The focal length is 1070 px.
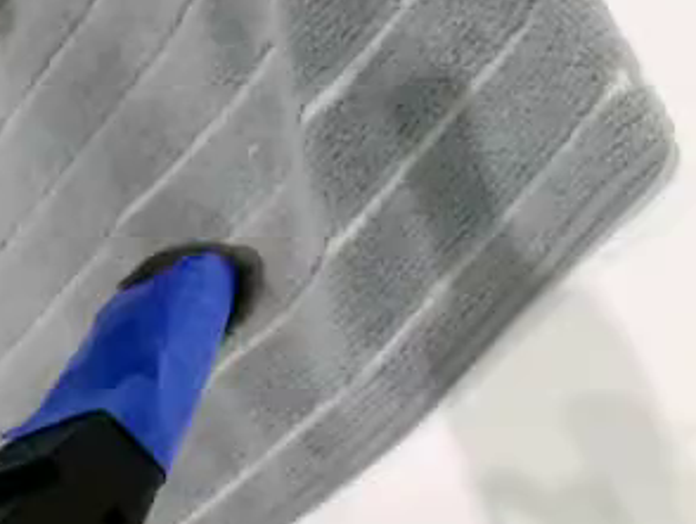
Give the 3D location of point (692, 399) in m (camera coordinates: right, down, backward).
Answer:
(0.069, 0.027, -0.223)

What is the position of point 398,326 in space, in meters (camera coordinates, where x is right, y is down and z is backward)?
(0.012, 0.014, -0.247)

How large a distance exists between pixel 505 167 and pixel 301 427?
0.08 meters

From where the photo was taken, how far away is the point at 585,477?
23.7 cm

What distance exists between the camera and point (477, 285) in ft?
0.78

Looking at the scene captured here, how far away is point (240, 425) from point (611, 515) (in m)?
0.09

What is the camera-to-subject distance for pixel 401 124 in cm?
23.9

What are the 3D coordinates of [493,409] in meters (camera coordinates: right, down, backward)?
(0.032, 0.032, -0.245)

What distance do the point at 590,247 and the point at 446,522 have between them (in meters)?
0.07

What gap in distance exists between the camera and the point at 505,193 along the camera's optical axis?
230 mm

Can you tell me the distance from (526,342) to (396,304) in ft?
0.10

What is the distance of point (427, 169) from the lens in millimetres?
237

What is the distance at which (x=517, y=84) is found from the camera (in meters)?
0.23

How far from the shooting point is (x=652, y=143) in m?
0.22

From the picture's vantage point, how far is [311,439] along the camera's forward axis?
0.27m

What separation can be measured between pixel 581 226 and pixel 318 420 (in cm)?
8.1

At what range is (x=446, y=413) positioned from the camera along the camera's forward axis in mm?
250
